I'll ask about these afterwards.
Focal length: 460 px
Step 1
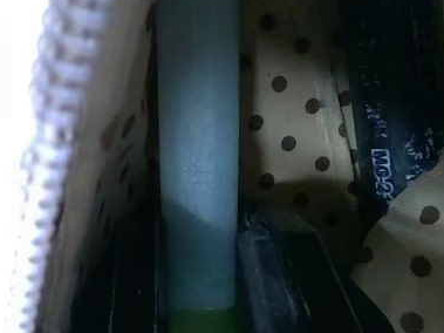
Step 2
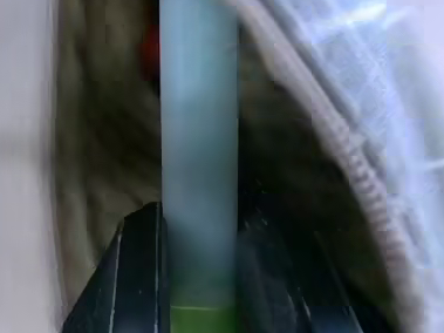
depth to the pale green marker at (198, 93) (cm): 8.2
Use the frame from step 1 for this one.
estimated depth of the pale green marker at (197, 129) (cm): 8.1
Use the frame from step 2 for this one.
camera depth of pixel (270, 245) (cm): 7.7
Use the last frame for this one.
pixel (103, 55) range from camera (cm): 12.8
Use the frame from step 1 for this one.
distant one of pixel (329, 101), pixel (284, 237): pixel (329, 101)
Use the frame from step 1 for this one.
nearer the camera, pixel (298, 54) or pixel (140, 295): pixel (140, 295)
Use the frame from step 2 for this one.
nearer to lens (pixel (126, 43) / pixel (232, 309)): pixel (232, 309)
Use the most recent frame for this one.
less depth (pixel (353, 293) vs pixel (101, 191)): pixel (353, 293)
